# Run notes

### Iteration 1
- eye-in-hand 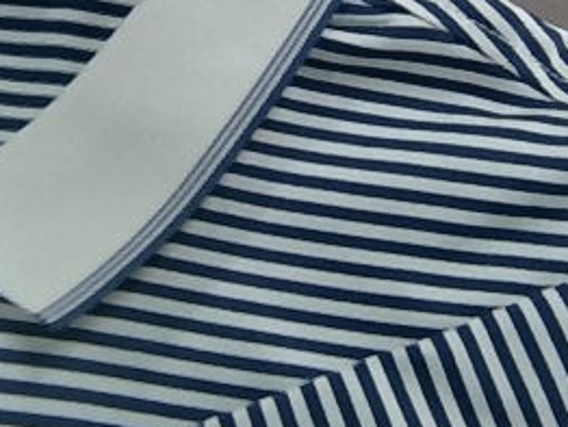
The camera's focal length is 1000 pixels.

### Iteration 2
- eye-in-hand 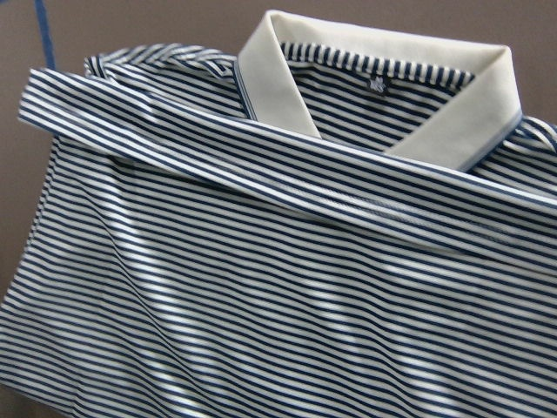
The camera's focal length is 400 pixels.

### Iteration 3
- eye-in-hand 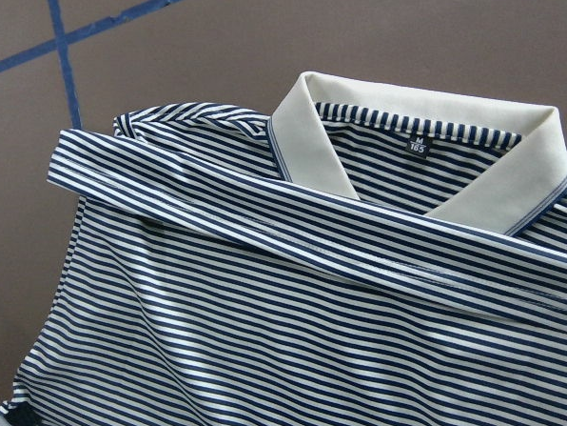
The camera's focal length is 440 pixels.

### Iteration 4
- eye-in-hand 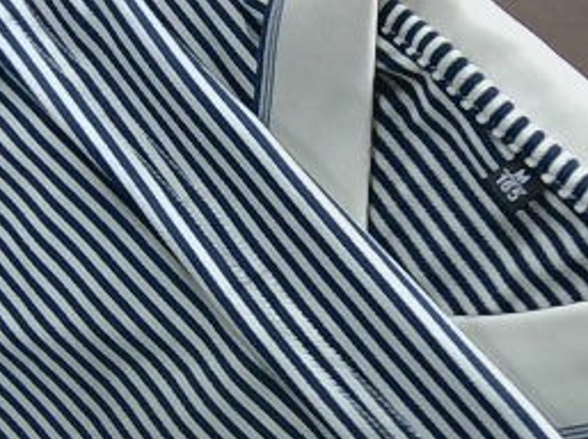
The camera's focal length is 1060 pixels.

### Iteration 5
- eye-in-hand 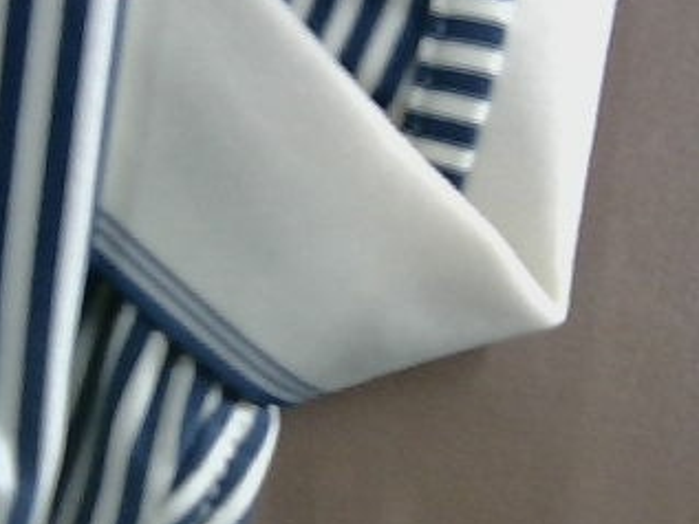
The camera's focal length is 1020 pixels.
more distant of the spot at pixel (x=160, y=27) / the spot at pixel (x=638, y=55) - the spot at pixel (x=638, y=55)
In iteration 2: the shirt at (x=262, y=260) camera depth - 28.9 centimeters
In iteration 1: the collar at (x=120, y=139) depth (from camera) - 23.1 centimeters
